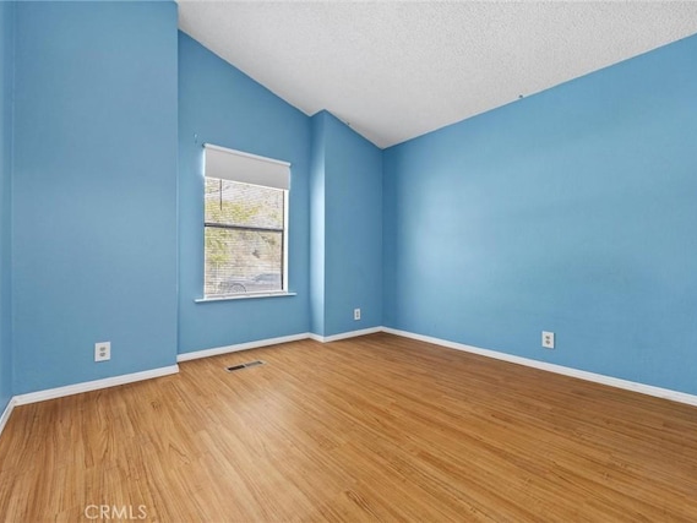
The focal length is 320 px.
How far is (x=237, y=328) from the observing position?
3.61 m

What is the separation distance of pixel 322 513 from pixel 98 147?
295cm

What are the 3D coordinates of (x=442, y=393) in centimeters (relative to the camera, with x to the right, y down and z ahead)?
(74, 102, 246)

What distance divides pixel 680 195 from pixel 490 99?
5.99ft

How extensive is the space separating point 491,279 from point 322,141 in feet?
8.56

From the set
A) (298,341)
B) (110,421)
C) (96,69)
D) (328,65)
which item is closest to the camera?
(110,421)

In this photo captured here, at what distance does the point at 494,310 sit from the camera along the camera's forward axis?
3383 mm

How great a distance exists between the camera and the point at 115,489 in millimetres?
1432

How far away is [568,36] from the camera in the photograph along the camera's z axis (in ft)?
7.79

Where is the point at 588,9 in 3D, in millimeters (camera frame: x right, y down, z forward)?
(1641, -1720, 2134)

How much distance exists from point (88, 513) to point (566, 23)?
3891 mm

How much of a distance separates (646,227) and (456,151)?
1.99m

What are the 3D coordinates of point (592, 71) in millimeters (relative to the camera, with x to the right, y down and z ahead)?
(2095, -1627, 2683)

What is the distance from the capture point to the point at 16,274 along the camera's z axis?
2295mm

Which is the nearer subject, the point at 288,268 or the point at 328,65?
the point at 328,65

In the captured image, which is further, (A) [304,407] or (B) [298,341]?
(B) [298,341]

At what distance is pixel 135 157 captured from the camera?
272cm

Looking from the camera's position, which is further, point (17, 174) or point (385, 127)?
point (385, 127)

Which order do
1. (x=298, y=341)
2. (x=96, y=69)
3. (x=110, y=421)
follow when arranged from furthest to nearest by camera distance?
(x=298, y=341) → (x=96, y=69) → (x=110, y=421)

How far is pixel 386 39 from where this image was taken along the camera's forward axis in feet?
9.13

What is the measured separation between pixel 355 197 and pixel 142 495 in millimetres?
3662

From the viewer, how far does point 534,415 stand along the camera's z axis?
6.83 ft

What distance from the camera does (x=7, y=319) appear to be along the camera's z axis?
2.23 m
